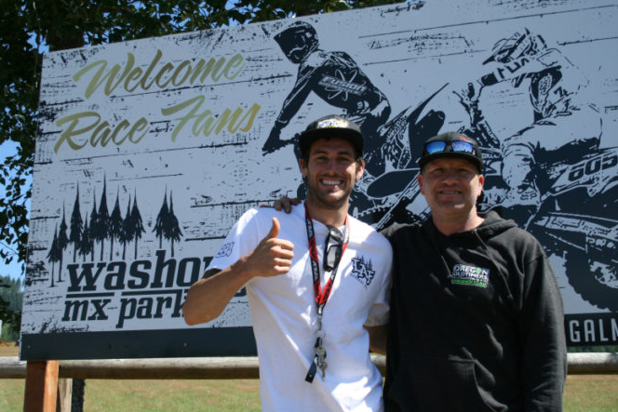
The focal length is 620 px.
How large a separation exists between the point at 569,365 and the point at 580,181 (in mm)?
946

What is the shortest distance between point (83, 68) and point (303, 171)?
2164 millimetres

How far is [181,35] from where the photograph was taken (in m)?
3.84

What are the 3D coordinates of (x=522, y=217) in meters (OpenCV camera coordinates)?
(1.08, 0.06, 3.17)

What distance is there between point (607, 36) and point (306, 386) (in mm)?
2386

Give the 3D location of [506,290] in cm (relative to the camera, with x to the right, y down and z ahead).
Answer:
(67, 29, 212)

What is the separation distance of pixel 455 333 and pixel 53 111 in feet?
9.89

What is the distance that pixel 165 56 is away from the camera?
3850mm

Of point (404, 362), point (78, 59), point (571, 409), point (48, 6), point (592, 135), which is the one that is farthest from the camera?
point (571, 409)

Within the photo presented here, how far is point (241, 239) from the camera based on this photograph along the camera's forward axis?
2.30m

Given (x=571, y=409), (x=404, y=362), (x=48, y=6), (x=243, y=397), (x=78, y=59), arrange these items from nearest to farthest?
(x=404, y=362), (x=78, y=59), (x=48, y=6), (x=571, y=409), (x=243, y=397)

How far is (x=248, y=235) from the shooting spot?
7.62 ft

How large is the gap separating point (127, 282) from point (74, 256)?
1.30 feet

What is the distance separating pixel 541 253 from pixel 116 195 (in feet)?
8.29

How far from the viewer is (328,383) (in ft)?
6.93

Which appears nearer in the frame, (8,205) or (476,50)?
(476,50)

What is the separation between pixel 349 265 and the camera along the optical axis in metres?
2.36

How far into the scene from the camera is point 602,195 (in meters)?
3.11

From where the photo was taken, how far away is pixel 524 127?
3.23 m

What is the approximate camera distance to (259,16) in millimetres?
6286

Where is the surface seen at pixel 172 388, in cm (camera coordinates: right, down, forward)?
(-394, 527, 1809)

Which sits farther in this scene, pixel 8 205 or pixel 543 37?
pixel 8 205

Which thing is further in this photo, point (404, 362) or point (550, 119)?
point (550, 119)
